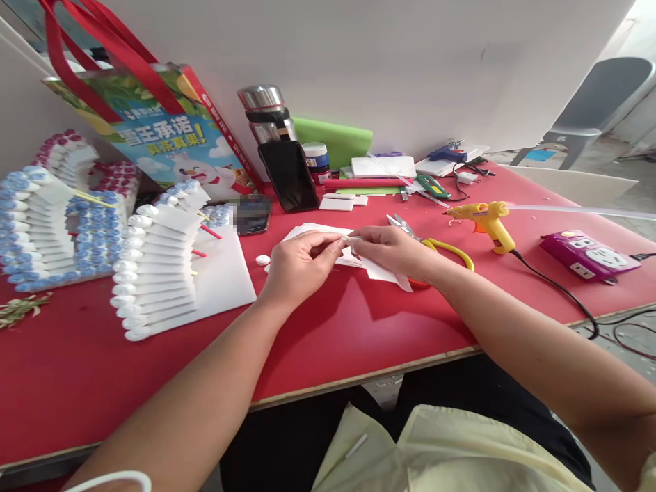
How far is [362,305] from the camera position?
0.928 ft

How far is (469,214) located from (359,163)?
0.325 metres

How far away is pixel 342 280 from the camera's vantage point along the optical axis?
32.2cm

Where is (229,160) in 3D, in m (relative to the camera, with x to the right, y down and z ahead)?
(-0.184, -0.217, 0.442)

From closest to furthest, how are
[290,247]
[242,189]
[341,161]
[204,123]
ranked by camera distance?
[290,247], [204,123], [242,189], [341,161]

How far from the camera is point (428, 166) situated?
520 millimetres

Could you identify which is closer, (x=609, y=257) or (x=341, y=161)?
(x=609, y=257)

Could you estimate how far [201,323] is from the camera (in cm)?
31.9

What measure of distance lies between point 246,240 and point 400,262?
29.9cm

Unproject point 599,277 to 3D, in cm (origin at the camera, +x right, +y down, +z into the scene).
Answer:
(36.2, 5.6, 23.6)

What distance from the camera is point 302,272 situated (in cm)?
23.0

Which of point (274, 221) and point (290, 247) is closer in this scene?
point (290, 247)

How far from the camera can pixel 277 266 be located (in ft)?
0.769

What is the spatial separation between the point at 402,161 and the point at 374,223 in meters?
0.272

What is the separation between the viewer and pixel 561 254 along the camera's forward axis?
10.55 inches

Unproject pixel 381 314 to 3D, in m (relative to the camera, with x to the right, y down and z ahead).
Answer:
(0.070, 0.117, 0.270)

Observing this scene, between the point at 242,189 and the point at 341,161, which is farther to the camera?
the point at 341,161

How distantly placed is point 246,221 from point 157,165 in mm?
189

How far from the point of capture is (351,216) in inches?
17.18

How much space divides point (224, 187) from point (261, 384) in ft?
1.499

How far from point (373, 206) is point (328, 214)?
0.098 m

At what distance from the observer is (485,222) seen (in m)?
0.295

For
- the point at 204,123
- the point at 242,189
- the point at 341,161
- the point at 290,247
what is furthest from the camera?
the point at 341,161
